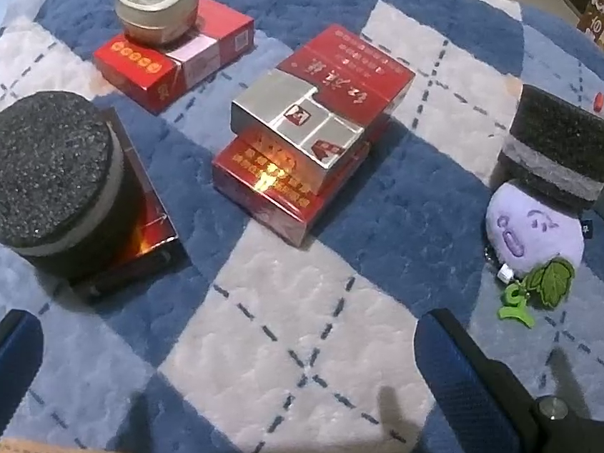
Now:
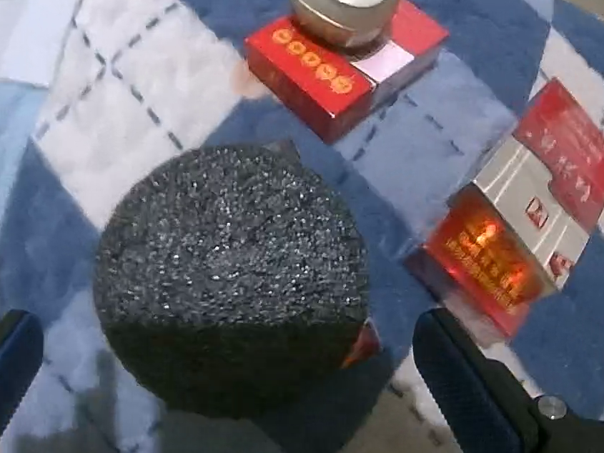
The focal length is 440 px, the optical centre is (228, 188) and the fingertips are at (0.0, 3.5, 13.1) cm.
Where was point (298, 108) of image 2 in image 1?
[132, 95]
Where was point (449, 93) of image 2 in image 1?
[262, 64]
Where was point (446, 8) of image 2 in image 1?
[271, 5]
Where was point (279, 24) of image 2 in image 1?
[117, 39]
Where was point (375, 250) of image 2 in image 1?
[192, 180]
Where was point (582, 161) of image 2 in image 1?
[357, 76]
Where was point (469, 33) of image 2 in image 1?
[290, 19]
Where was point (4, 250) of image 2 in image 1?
out of view
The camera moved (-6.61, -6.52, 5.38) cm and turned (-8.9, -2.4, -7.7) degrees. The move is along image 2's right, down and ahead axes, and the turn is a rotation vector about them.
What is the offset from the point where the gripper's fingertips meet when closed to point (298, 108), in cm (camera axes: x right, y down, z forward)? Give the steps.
In image 1: (132, 95)
Lens distortion: small
Corrected for the turn = (132, 95) rotated by (8.9, 2.4, 7.7) degrees = (165, 10)
Parallax in x = 165 - 298 = -133 px
Pixels from centre = 165 - 228 = -63 px
Depth = (focal length * move right - pixels from centre * move ahead) / parallax = (440 * (-6.61) - (-63) * 5.38) / (-133) = (-2908.4 - (-338.94)) / (-133) = -2569.46 / (-133) = 19.3 cm
Right of the camera = (x - centre x) * depth / focal length = (298 - 228) * 19.3 / 440 = 3.1 cm
Down from the camera = (y - centre y) * depth / focal length = (108 - 188) * 19.3 / 440 = -3.5 cm
Offset = (right, down, depth) - fingertips = (3.1, -3.5, 19.3) - (0.0, 3.5, 13.1) = (3.1, -7.0, 6.2) cm
Would closing now pinch that exact spot? no
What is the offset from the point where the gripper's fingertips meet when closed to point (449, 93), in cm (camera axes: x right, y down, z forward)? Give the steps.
In image 1: (262, 64)
Lens distortion: too large to triangulate
Estimated depth ~ 19.8 cm
Right of the camera ~ 11.2 cm
Down from the camera ~ -4.8 cm
Offset = (right, down, depth) - fingertips = (11.2, -4.8, 19.8) - (0.0, 3.5, 13.1) = (11.2, -8.3, 6.7) cm
Would closing now pinch that exact spot? no
